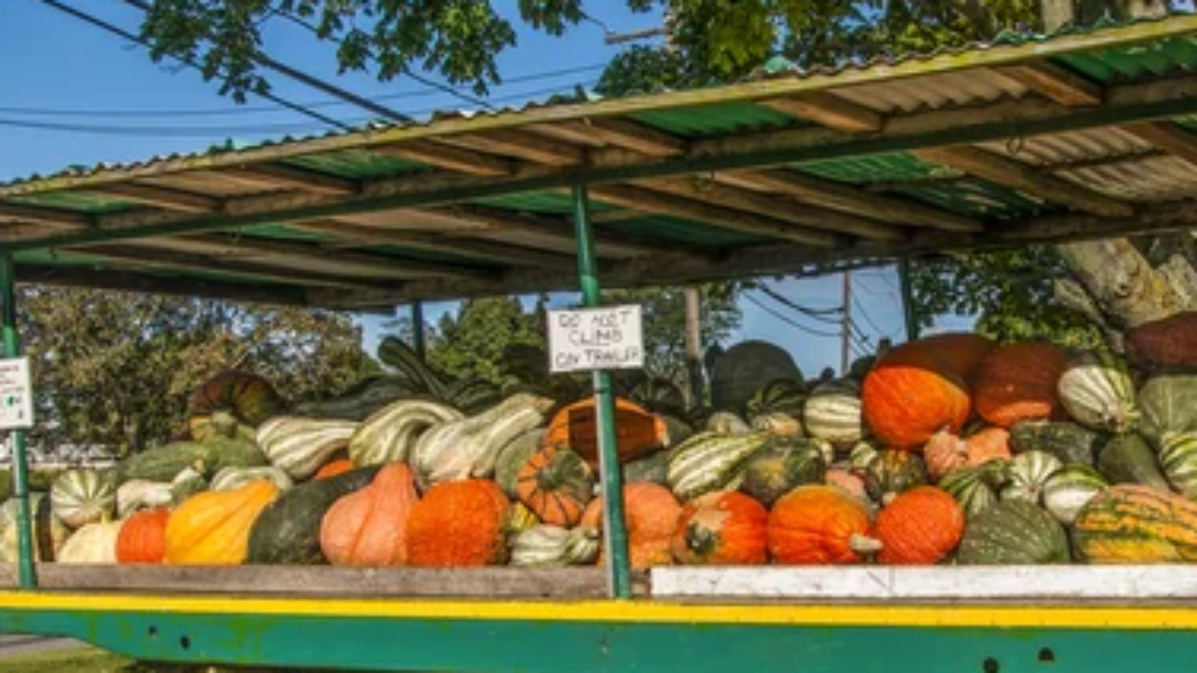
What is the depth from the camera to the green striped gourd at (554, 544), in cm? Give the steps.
Edges: (508, 546), (600, 546)
Real span across the line of sight ~ 36.4 cm
Span in pixels = 600 - 508 = 92 px
Focal length ~ 1620 px
Distance = focal length * real span / span in pixels = 1620 * 36.4 / 92 = 641.0 cm
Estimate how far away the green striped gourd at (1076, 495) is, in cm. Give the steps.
Edges: (1090, 470), (1049, 513)
Real span across the line of sight ~ 21.8 cm
Span in pixels = sqrt((1090 - 1049)**2 + (513 - 470)**2) = 59 px
Distance = focal length * real span / span in pixels = 1620 * 21.8 / 59 = 598.6 cm
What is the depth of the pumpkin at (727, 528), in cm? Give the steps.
Edges: (676, 529), (769, 529)
Real span across the line of sight ~ 34.3 cm
Span in pixels = 769 - 676 = 93 px
Distance = focal length * real span / span in pixels = 1620 * 34.3 / 93 = 597.5 cm
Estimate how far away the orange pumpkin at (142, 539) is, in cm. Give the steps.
Edges: (142, 509), (142, 563)
Real span across the line of sight ~ 25.0 cm
Span in pixels = 563 - 509 = 54 px
Distance = focal length * real span / span in pixels = 1620 * 25.0 / 54 = 750.0 cm
